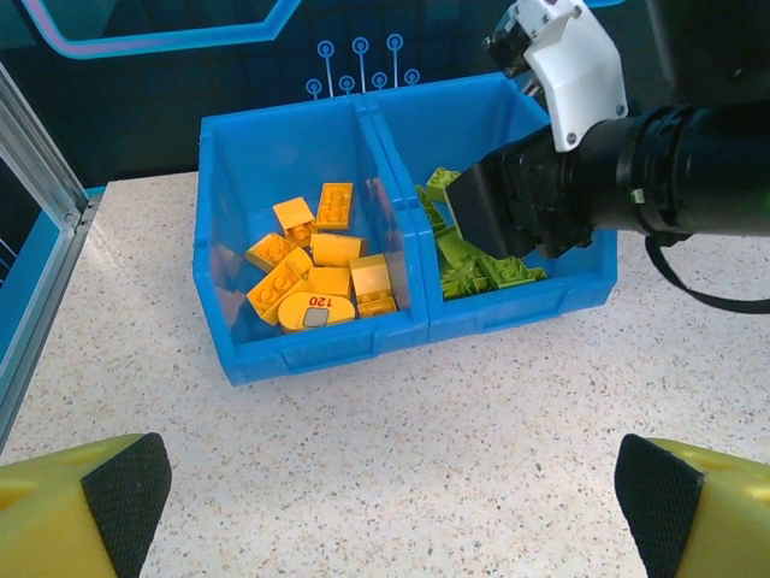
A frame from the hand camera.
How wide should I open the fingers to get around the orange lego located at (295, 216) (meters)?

That'd be about 0.031 m.

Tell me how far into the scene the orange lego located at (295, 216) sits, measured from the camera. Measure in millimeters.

Roughly 456 mm.

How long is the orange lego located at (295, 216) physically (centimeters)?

Maybe 4.7 cm.

